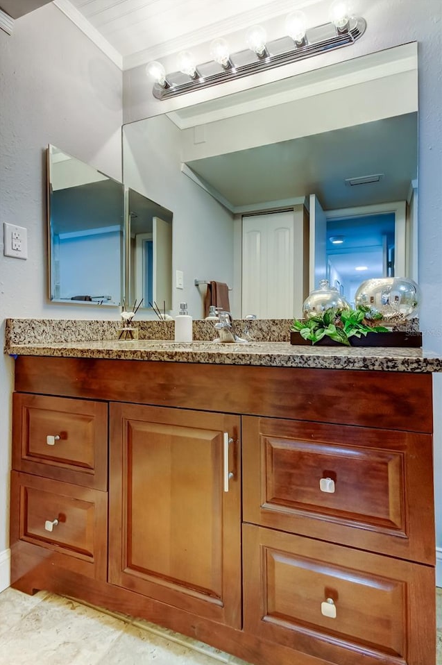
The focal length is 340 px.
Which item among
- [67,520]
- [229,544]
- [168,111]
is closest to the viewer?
[229,544]

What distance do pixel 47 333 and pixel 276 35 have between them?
63.2 inches

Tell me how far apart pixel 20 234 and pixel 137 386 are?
788mm

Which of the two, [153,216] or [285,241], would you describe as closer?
[285,241]

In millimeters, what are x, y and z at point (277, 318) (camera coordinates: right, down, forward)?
(248, -59, 1512)

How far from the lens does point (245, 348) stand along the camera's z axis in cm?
117

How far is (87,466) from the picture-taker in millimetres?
1085

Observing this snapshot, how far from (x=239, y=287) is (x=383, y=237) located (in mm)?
617

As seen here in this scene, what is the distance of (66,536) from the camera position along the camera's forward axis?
1119 millimetres

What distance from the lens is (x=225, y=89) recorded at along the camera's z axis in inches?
62.5

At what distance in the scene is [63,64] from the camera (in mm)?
1484

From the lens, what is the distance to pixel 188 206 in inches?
66.7

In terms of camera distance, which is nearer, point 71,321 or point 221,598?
point 221,598

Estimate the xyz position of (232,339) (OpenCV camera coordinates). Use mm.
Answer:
(48, 29, 1469)

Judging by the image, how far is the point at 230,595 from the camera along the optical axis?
2.90 ft

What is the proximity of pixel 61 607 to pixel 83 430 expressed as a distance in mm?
623

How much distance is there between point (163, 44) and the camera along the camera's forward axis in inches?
66.2

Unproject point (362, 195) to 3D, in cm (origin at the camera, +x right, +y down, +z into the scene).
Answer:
(57, -55, 137)

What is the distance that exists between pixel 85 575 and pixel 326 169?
172cm

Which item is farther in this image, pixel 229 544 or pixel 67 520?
pixel 67 520

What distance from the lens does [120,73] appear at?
1.80 metres

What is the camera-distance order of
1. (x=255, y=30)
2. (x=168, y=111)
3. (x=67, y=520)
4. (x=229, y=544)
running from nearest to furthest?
(x=229, y=544) → (x=67, y=520) → (x=255, y=30) → (x=168, y=111)

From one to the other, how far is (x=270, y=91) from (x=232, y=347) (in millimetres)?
1146
